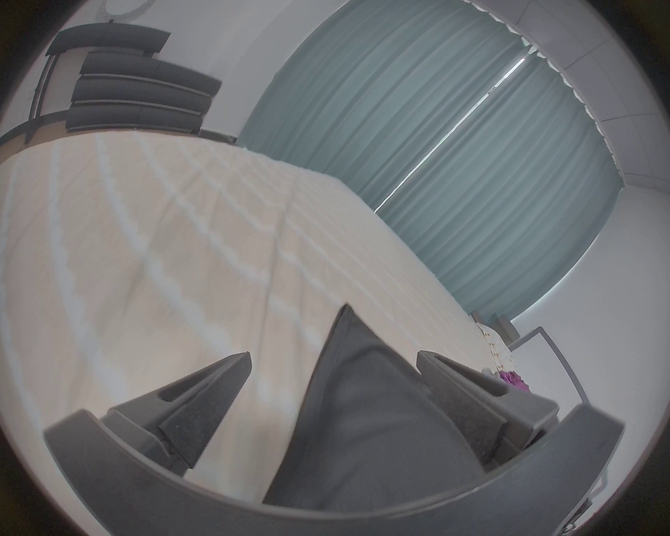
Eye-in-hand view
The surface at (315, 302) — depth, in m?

0.216 m.

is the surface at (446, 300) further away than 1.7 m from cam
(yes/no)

No.

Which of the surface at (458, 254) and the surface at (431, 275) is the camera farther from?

The surface at (458, 254).

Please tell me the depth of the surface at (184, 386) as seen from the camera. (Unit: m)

0.049 m.

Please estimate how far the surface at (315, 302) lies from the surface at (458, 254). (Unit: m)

1.495 m.

